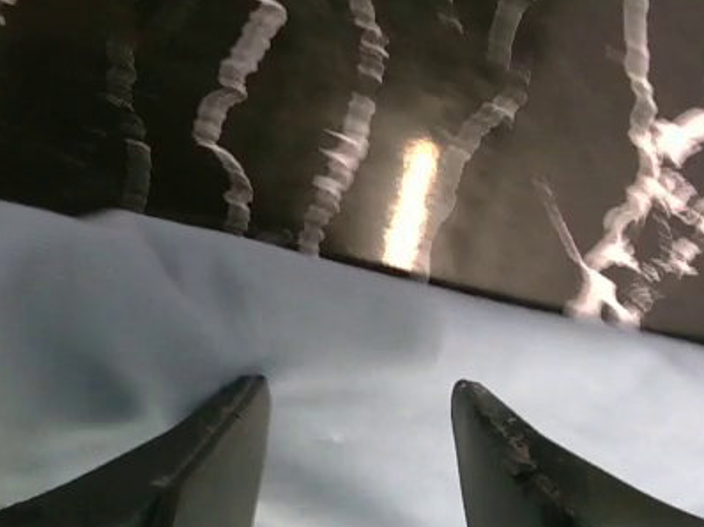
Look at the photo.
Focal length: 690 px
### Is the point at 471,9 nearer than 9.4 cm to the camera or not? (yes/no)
no

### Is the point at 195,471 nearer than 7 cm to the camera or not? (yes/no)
no

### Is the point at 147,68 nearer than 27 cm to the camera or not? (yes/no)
yes

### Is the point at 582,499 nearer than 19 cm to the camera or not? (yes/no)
yes

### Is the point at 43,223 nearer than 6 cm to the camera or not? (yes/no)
no

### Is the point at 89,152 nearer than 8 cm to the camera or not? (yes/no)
no

